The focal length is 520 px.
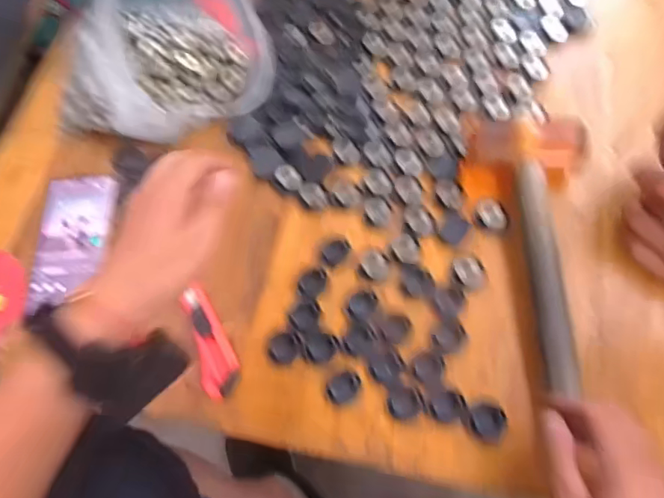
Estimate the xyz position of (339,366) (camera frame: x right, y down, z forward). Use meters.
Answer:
(0.007, 0.105, 0.466)

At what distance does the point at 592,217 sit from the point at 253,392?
0.37 meters

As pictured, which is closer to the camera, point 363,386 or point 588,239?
point 363,386

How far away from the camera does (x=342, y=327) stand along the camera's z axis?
0.48 m

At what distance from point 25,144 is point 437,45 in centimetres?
49.2

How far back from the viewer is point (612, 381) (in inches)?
17.62

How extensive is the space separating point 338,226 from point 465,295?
0.465 ft

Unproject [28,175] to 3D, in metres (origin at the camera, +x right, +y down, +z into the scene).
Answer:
(-0.344, -0.083, 0.588)

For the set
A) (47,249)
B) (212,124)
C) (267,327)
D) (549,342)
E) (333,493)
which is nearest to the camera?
(549,342)

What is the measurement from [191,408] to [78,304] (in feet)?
0.66

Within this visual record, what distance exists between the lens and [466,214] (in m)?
0.52

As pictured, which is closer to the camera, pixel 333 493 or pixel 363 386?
pixel 363 386

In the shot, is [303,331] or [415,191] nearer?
[303,331]

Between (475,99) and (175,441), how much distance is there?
729 mm

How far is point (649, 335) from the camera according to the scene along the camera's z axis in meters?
0.46

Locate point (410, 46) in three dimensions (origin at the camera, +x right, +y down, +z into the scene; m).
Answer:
(0.094, -0.242, 0.622)

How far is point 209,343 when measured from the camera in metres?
0.48

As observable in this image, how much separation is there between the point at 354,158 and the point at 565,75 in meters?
0.28

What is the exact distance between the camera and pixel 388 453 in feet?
1.44

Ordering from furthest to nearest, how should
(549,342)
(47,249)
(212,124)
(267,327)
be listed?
(212,124)
(47,249)
(267,327)
(549,342)

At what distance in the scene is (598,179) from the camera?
515 mm

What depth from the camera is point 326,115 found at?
575 millimetres

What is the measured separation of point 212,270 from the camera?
0.51 metres
